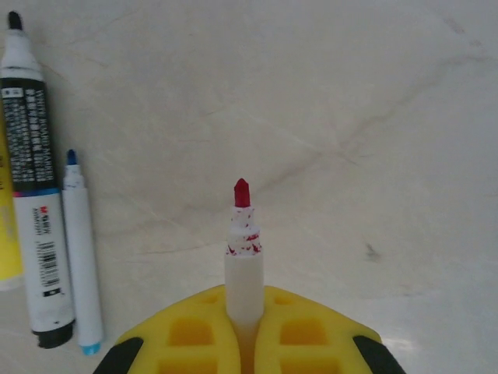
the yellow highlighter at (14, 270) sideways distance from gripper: 9.3 centimetres to the left.
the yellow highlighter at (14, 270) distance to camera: 12.1 centimetres.
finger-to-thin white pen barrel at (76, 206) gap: 8.0 centimetres.
